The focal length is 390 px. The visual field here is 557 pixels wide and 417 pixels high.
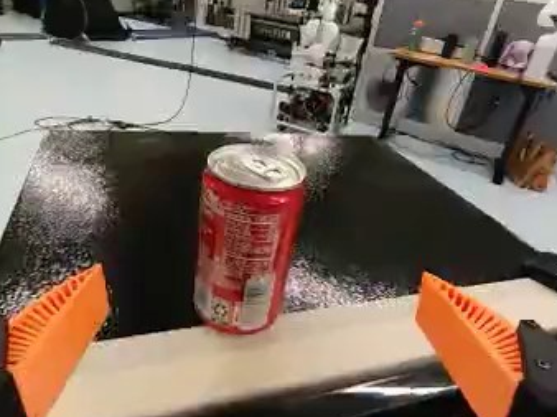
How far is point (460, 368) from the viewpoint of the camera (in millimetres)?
152

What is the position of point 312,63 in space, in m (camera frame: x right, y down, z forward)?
(0.247, -1.044, 2.826)

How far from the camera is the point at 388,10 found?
321.4 centimetres

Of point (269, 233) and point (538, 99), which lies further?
point (538, 99)

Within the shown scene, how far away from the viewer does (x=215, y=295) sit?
9.07 inches

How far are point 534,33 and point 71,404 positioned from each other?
359.9 cm

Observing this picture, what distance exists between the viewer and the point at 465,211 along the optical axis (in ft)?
1.476

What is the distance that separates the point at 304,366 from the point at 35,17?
7459 millimetres

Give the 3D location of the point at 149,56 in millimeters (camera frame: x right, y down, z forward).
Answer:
(-1549, -1817, 4642)

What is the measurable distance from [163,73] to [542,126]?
11.541 ft

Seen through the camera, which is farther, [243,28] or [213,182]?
[243,28]

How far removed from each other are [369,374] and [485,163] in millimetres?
3489

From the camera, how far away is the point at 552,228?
93.92 inches

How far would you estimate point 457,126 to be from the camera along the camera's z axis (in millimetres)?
3433

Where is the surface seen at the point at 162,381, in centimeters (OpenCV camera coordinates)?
(-6.2, 9.2, 21.2)

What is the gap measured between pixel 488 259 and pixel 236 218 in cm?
27.5

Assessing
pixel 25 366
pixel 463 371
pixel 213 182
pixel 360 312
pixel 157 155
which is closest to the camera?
pixel 25 366

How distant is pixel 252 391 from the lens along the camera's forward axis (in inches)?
8.50

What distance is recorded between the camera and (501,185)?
2.886 metres

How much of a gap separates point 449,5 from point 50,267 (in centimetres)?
350.5

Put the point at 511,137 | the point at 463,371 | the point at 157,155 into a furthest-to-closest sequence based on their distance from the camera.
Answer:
1. the point at 511,137
2. the point at 157,155
3. the point at 463,371

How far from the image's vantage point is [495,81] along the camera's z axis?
10.449 ft

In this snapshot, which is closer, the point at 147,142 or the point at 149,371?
the point at 149,371
